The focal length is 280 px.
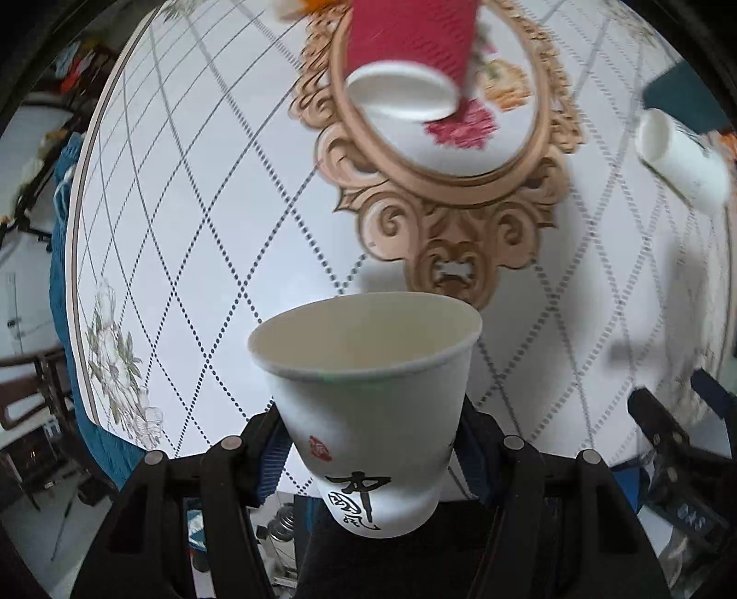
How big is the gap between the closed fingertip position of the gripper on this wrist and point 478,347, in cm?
8.1

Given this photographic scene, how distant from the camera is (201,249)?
0.179 meters

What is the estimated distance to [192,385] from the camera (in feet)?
0.647

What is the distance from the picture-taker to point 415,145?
0.156m

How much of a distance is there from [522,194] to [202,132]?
0.246m

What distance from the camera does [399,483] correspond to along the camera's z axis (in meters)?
0.075

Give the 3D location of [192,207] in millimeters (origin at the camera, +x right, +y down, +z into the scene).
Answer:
(-137, -81, 176)

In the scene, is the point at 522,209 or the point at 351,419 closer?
the point at 351,419

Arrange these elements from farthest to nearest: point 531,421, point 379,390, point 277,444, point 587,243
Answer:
point 531,421 > point 587,243 > point 277,444 > point 379,390

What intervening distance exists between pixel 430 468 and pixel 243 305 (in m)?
0.158

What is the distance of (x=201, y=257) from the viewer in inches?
7.09

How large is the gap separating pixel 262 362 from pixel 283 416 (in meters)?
0.021

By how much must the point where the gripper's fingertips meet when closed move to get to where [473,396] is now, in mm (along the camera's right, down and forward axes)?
(69, 21, 44)

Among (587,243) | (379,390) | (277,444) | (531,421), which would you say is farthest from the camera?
(531,421)

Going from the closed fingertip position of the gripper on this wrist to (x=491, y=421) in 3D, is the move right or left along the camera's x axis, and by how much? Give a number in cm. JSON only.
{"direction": "right", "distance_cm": 4.2}

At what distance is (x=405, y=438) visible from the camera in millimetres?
69

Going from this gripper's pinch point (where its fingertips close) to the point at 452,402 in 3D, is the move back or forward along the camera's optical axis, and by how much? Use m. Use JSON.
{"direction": "back", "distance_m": 0.056}

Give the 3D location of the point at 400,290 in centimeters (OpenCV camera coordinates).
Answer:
(1.8, -1.3, 17.0)

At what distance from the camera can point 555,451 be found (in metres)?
0.174

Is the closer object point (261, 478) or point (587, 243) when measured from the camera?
point (261, 478)

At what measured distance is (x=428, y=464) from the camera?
77 mm

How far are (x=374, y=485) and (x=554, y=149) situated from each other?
223 mm

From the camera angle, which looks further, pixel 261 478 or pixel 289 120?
pixel 289 120

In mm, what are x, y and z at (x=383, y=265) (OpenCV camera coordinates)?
(8, -29, 169)

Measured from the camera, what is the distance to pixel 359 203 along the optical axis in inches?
6.49

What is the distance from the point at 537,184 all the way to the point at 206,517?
0.738ft

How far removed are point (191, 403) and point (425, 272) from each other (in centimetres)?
21.7
